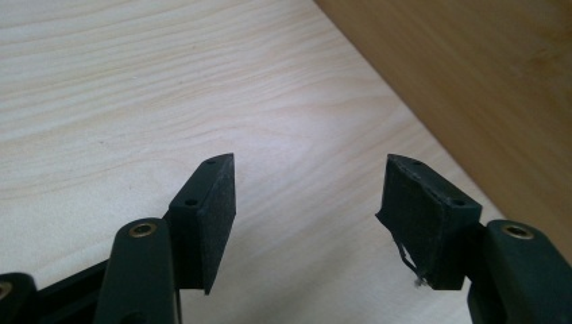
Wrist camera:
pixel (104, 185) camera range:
119 millimetres
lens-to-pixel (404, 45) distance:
144 millimetres
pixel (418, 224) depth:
81 millimetres
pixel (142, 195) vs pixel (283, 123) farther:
Pixel (283, 123)
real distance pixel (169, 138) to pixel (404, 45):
121 millimetres
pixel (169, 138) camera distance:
133 millimetres
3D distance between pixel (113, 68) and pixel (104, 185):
67 millimetres
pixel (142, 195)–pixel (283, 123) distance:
70 millimetres
